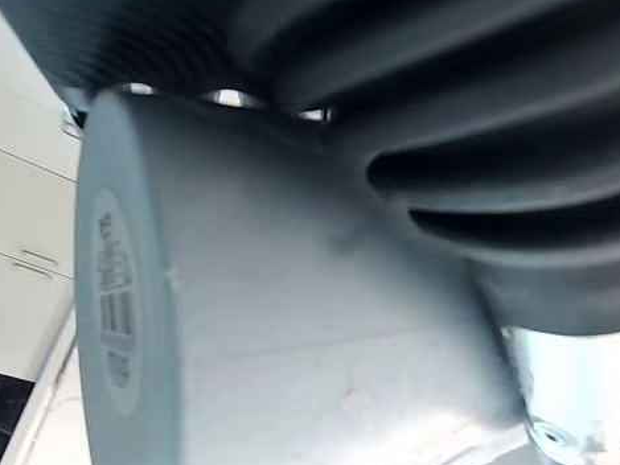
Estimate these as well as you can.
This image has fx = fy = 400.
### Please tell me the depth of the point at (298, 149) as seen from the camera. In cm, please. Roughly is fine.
7 cm

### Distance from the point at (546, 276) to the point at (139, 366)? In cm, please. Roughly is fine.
6 cm

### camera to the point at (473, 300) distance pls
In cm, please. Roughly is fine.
7 cm

